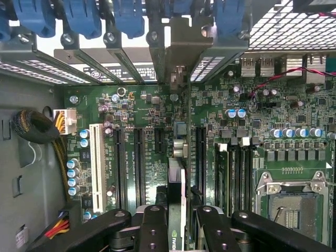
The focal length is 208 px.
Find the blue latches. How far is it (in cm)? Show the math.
Location: (126, 16)
Edge pixels: (114, 19), (142, 17)
Size in pixels = sqrt((142 - 114)**2 + (19 - 17)**2) = 28 px
Actual size ~ 1.2 cm
Distance from the camera = focal length * actual size / size in pixels = 208 * 1.2 / 28 = 8.9 cm
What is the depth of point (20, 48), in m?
0.097
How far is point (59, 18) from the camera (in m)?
0.093
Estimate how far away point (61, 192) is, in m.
0.207
